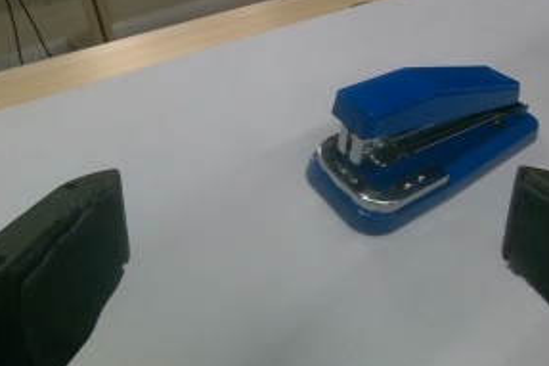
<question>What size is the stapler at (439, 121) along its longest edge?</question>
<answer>11.4 cm</answer>
